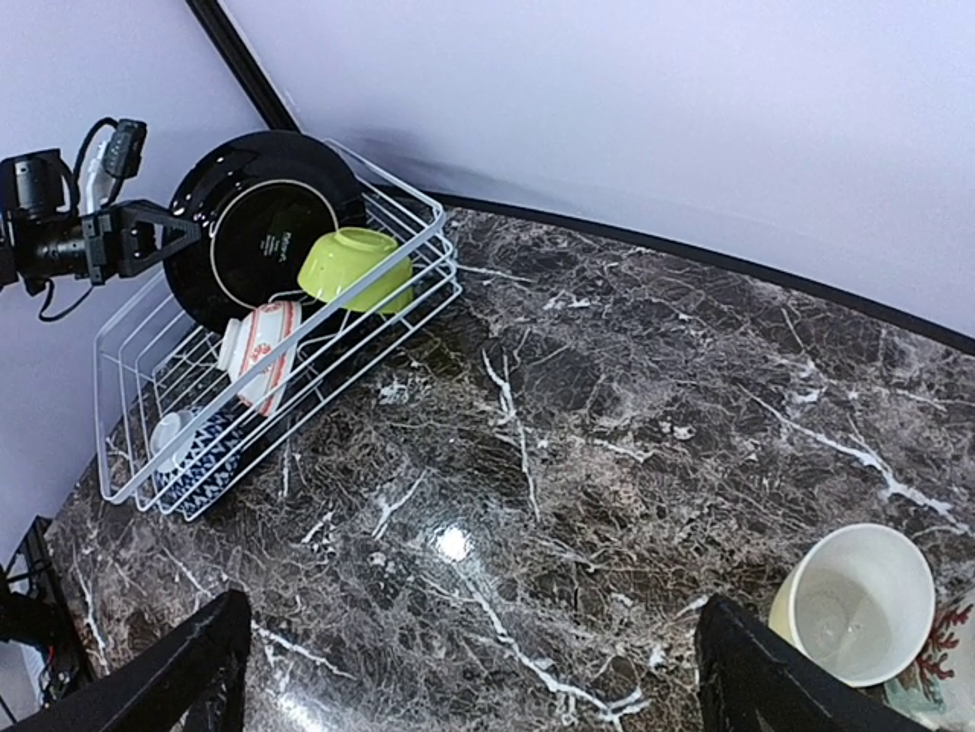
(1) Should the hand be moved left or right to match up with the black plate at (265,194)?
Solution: Pretty sure it's left.
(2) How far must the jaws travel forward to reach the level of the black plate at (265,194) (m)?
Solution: Roughly 0.394 m.
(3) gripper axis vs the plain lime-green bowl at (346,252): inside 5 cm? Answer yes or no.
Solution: No
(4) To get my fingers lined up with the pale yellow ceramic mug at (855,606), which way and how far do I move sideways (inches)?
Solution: Best guess: 9.3 in to the right.
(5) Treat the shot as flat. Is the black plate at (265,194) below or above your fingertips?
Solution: The black plate at (265,194) appears above the fingertips in the shot.
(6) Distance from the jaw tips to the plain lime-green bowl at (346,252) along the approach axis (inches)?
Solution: 14.7 in or so.
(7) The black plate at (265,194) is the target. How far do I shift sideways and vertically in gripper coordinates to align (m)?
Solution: The gripper should go 0.190 m to the left and 0.043 m up.
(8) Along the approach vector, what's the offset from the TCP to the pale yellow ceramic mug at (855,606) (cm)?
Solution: 9.3 cm or so.
